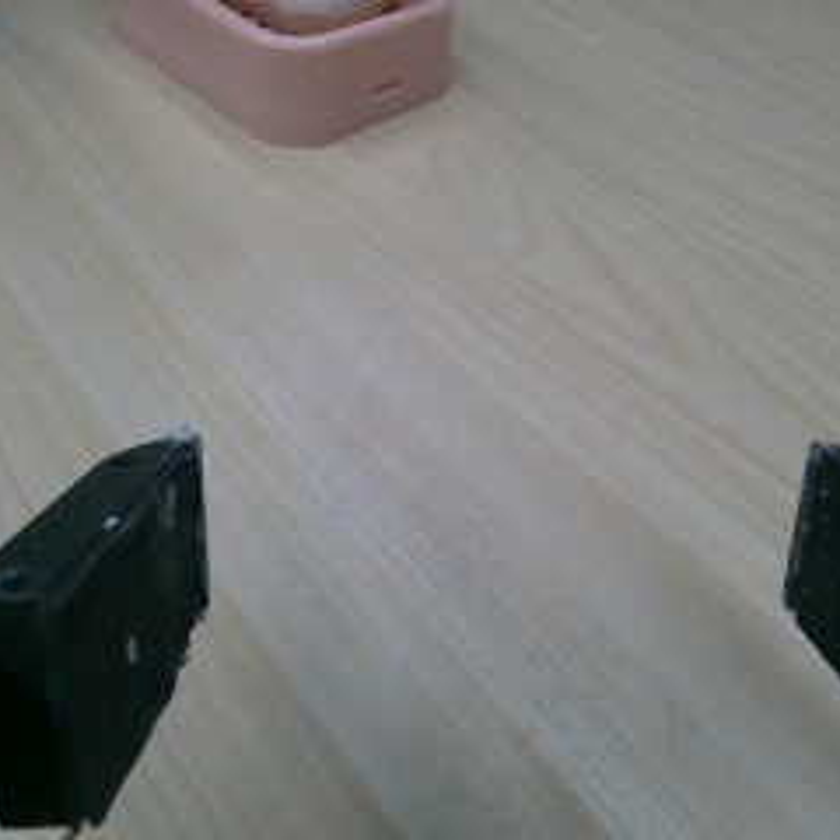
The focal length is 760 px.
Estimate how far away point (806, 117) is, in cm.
29.5
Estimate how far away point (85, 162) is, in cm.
23.0
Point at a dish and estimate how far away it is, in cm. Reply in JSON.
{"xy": [295, 68], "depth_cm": 23.2}
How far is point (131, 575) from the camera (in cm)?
7.7
